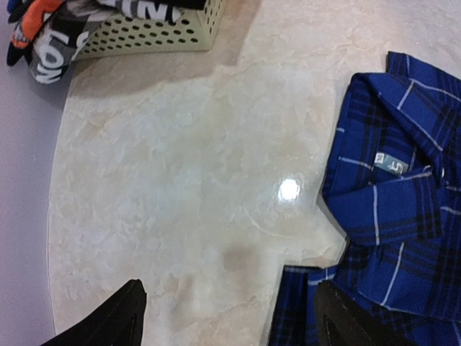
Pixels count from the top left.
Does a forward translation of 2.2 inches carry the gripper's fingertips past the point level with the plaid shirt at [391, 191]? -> no
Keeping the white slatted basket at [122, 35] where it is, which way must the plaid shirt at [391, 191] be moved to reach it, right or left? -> left
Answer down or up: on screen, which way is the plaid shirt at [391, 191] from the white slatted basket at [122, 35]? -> down
